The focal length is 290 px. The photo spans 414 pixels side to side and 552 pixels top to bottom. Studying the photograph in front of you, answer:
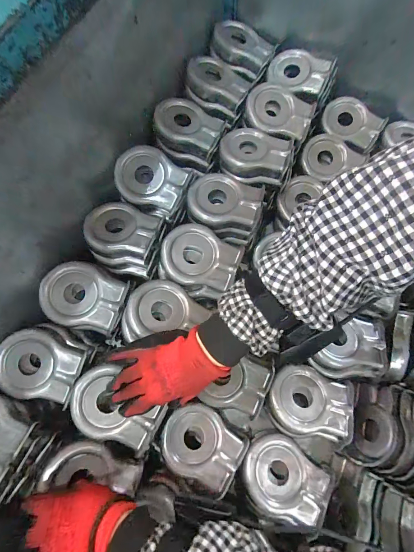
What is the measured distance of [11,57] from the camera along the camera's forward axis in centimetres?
24.5

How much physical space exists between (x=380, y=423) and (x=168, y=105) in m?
0.626

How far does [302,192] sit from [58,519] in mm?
587

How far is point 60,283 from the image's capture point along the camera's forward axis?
1.427ft

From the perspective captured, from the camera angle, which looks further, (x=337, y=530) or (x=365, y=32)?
(x=365, y=32)

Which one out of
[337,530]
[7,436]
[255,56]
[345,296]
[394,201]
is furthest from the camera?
[255,56]

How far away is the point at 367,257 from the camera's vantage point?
0.741 feet

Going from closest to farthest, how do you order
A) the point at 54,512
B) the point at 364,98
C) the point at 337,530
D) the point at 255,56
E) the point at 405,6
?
the point at 54,512 → the point at 337,530 → the point at 405,6 → the point at 255,56 → the point at 364,98

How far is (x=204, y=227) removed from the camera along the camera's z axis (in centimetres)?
46.2

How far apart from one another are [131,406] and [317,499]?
0.294m

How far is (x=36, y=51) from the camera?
262mm

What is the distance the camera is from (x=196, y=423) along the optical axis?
1.463 ft

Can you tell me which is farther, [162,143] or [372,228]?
[162,143]

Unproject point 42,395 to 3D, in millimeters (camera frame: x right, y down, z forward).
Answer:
(-236, 172, 413)

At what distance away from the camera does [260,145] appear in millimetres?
503

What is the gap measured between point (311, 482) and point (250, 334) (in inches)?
11.38

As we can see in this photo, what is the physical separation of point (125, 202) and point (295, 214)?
316 millimetres

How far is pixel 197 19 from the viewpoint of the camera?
1.941ft

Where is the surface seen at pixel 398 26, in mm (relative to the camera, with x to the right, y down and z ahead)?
(327, -426, 493)

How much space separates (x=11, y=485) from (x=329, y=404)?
0.446 meters

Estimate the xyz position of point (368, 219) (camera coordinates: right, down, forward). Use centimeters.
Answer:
(12.7, -4.5, 22.8)

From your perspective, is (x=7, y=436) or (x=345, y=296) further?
(x=7, y=436)

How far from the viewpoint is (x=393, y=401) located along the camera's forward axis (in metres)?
0.429
